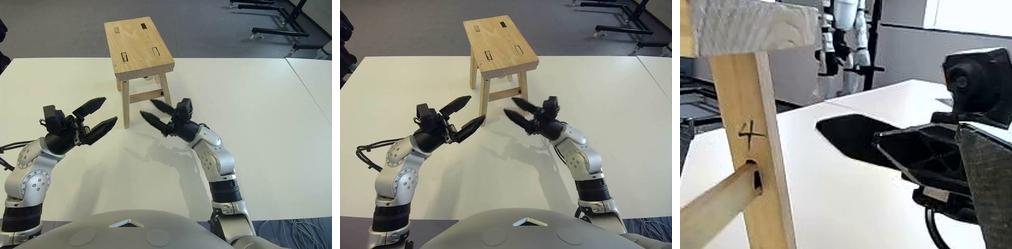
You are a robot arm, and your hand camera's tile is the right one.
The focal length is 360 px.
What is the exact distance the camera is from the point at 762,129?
265 mm

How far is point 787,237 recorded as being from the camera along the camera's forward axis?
297mm

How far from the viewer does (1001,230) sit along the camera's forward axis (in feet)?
0.265

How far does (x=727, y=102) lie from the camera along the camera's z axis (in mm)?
266

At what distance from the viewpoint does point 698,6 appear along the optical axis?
0.121 meters

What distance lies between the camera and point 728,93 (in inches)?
10.32
